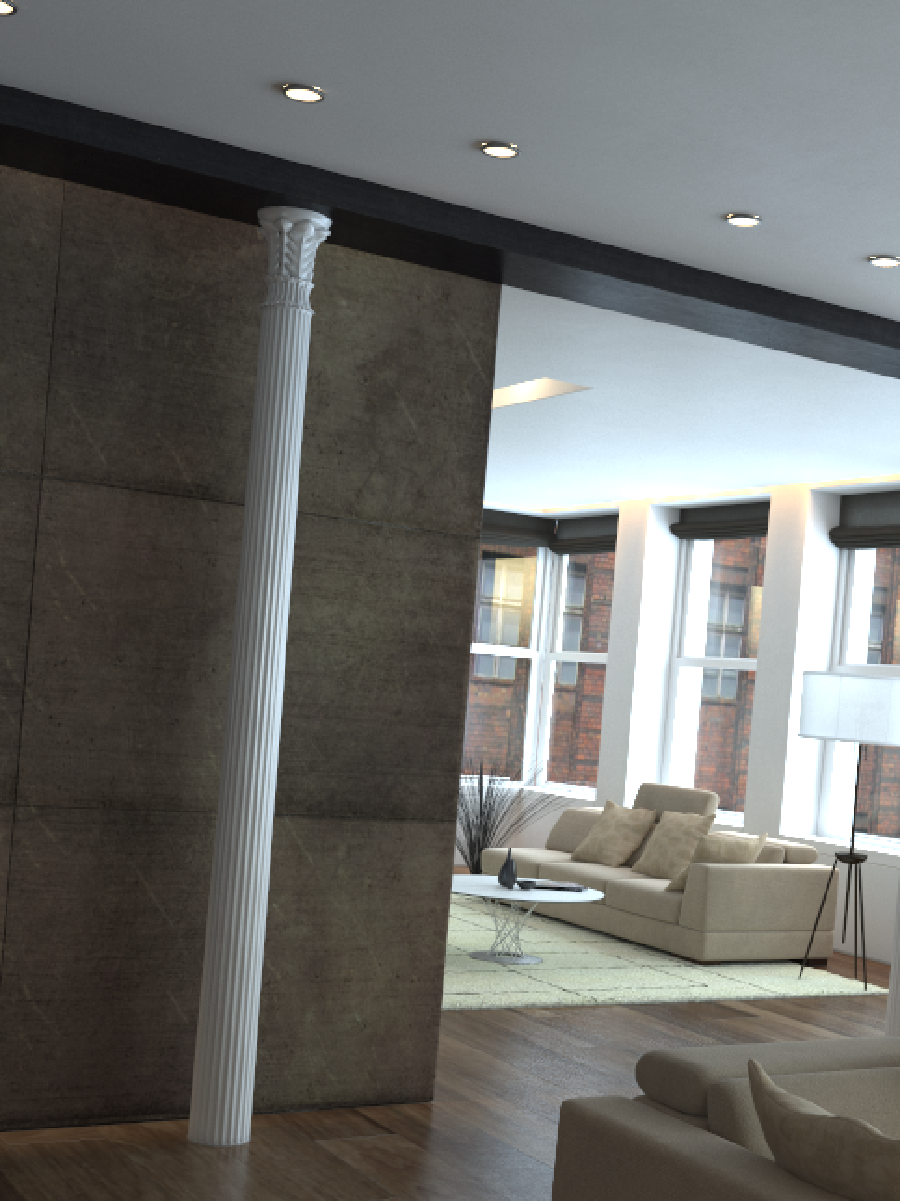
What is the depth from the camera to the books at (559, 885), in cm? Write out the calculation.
Opposite edges: (517, 884), (592, 889)
Actual size across the view: about 42.4 cm
Apparent size = sqrt((592 - 517)^2 + (889 - 884)^2) = 75 px
Focal length: about 1650 px
Distance from the camera = focal length * actual size / apparent size = 1650 * 42.4 / 75 = 932.8 cm
